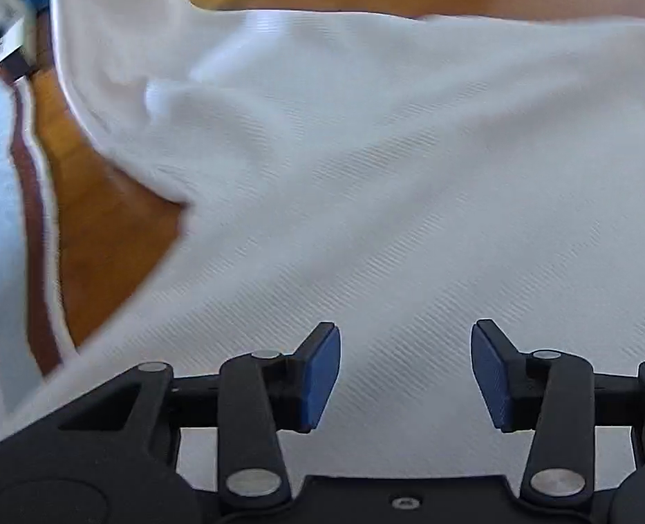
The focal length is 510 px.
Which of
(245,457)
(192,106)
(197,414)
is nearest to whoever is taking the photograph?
(245,457)

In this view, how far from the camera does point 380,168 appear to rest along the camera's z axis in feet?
0.741

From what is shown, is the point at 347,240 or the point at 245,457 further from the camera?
the point at 347,240

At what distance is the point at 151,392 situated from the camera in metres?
0.083

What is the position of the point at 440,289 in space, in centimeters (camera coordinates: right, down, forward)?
(4.2, 1.0, 18.2)

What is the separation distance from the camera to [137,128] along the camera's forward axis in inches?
12.07

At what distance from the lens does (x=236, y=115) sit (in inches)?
10.99

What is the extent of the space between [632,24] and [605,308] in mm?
168

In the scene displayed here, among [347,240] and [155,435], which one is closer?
[155,435]

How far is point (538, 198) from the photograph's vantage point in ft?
0.620

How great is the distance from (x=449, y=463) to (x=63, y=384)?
0.536ft

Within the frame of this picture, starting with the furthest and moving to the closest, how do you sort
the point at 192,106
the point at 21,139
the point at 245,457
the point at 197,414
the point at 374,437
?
the point at 21,139 → the point at 192,106 → the point at 374,437 → the point at 197,414 → the point at 245,457

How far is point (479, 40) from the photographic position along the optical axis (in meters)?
0.253

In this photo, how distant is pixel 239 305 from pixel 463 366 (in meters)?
0.088

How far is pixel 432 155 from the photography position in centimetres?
21.9

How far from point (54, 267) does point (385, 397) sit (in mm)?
220

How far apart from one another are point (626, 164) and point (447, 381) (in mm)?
117

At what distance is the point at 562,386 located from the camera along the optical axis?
0.078 m

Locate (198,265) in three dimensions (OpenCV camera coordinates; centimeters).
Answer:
(-5.5, 0.2, 22.5)

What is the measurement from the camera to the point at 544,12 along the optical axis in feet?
0.937

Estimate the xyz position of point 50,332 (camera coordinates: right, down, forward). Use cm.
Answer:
(-14.9, 4.0, 25.1)

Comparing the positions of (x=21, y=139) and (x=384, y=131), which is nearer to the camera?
(x=384, y=131)

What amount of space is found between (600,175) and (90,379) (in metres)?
0.230
